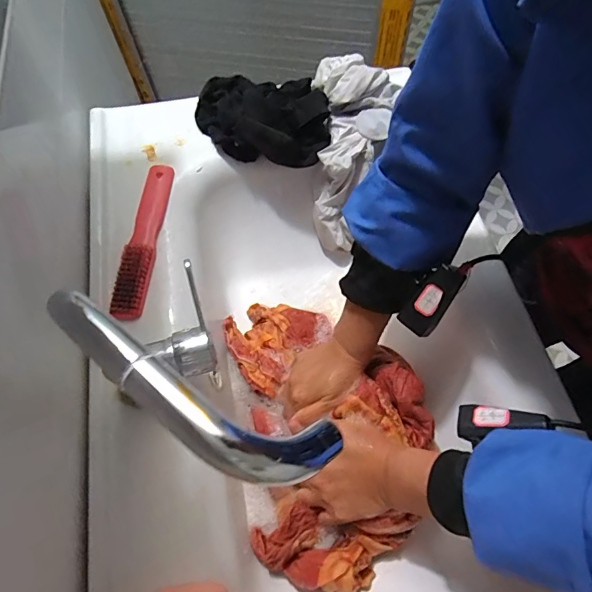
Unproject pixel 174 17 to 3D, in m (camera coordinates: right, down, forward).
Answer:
(-0.241, -0.554, 0.858)

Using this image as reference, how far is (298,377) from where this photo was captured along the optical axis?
48.1cm

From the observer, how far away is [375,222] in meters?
0.382

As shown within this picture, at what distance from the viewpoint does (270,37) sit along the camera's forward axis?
837 millimetres

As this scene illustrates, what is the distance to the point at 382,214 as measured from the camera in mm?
375

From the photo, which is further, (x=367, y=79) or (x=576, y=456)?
(x=367, y=79)

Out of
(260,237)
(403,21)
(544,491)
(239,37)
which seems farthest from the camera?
(239,37)

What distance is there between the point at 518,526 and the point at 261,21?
882 mm

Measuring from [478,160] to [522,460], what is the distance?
21.2 cm

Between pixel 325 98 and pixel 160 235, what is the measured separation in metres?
0.271

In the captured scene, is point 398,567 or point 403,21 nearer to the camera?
point 398,567

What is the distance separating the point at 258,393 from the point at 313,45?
689mm

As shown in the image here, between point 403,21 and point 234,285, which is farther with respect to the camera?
point 403,21

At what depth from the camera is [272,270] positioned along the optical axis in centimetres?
62.8

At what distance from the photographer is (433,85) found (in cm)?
29.0

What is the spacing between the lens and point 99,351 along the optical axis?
0.735 ft

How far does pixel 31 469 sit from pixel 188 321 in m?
0.196

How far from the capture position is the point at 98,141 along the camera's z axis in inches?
22.18

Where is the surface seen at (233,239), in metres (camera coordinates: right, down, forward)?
(-0.087, -0.079, 0.601)

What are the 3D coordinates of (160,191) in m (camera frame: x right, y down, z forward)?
(-0.172, -0.132, 0.546)

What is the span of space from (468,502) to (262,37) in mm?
861

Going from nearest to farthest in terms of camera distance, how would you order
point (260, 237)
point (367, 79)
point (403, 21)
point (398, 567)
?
point (398, 567) → point (367, 79) → point (260, 237) → point (403, 21)

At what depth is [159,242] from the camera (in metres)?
0.511
